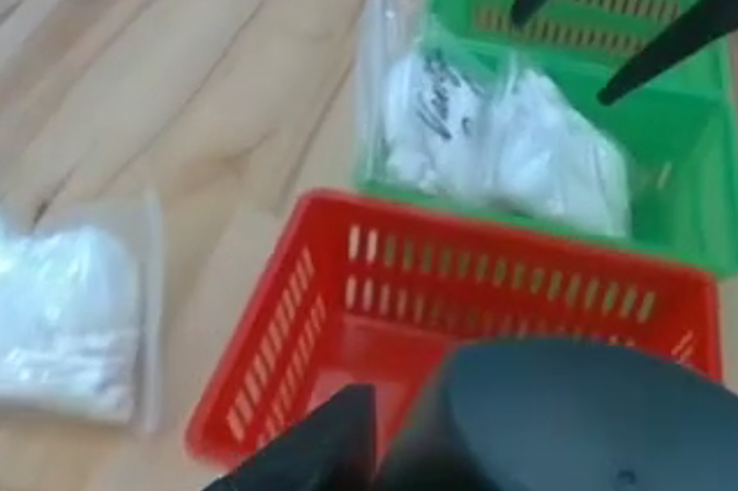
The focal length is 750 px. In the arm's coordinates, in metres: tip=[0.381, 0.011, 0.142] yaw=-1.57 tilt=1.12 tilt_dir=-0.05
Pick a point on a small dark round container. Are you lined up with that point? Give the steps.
Small dark round container: at (596, 489)
Where the gripper would land if it went straight down: below the picture
Offset right in the picture ≈ -0.001 m
Offset up in the picture ≈ -0.029 m (measured in the arm's xy plane; from this camera angle, the point appears above the landing spot)
Picture right, in the arm's axes = (cos(yaw), sin(yaw)) = (cos(-1.57), sin(-1.57)) = (0.001, -1.000)
Picture up, in the arm's axes = (-sin(yaw), cos(yaw)) = (1.000, 0.001)
Move = offset right * picture right + offset up * picture up = -0.001 * (0.001, -1.000) + (-0.029) * (1.000, 0.001) = (-0.029, 0.001) m
Goal = tip + move = (0.381, 0.011) + (-0.029, 0.001) = (0.352, 0.012) m
Distance to move = sqrt((-0.029)^2 + 0.001^2) = 0.029 m
Lined up (within 0.02 m)? 0.029 >= 0.02, so no
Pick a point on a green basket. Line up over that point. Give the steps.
Green basket: at (580, 86)
Where the gripper would land if it went straight down: below the picture
Offset right in the picture ≈ 0.053 m
Offset up in the picture ≈ 0.248 m
Picture right, in the arm's axes = (cos(yaw), sin(yaw)) = (cos(-1.57), sin(-1.57)) = (0.001, -1.000)
Picture up, in the arm's axes = (-sin(yaw), cos(yaw)) = (1.000, 0.001)
Move = offset right * picture right + offset up * picture up = 0.053 * (0.001, -1.000) + 0.248 * (1.000, 0.001) = (0.248, -0.053) m
Goal = tip + move = (0.381, 0.011) + (0.248, -0.053) = (0.629, -0.042) m
Distance to move = sqrt(0.248^2 + (-0.053)^2) = 0.254 m
Already lined up (within 0.02 m)? 0.254 >= 0.02, so no
